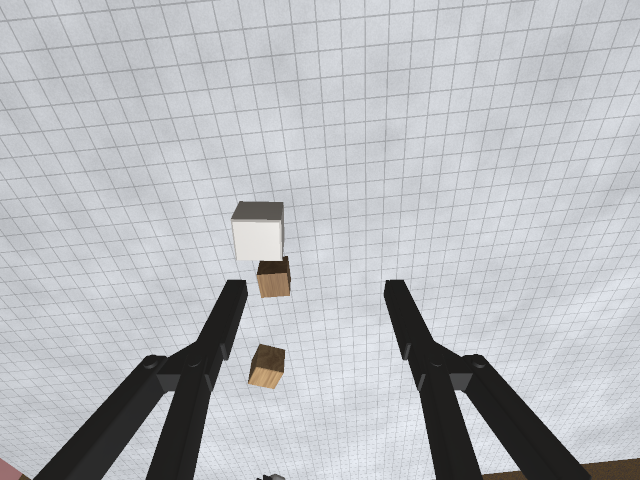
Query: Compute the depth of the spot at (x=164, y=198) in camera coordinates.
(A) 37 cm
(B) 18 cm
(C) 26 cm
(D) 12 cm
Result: B
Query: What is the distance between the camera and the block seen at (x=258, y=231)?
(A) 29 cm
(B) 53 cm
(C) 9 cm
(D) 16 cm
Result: D
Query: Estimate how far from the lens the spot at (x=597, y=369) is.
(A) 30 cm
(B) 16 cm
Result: A
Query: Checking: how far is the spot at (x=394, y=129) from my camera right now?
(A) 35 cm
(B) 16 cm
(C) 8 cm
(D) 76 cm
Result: B
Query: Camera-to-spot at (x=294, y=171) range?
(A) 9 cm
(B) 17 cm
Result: B
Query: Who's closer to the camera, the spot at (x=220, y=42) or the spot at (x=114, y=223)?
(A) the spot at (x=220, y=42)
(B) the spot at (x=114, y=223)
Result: A
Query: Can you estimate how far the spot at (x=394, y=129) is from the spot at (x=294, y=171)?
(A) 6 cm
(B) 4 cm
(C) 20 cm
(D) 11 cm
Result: A
